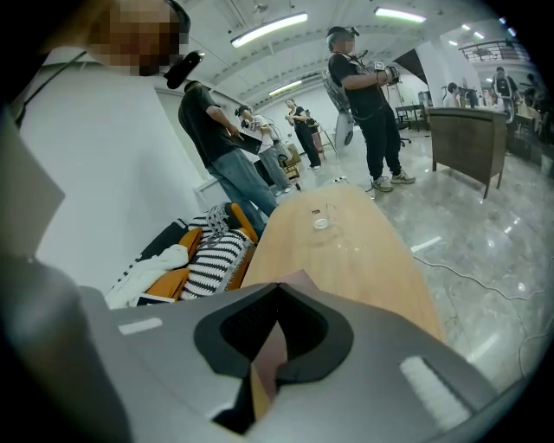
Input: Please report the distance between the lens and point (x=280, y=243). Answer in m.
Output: Around 0.486 m.
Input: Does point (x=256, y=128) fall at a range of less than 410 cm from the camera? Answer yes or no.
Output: Yes.
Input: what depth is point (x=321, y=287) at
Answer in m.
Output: Around 0.282 m.
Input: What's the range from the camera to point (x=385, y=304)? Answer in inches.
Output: Around 7.2 in.
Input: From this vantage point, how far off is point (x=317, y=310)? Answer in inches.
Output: Around 2.5 in.
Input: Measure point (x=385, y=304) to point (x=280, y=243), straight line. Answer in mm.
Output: Around 372 mm.
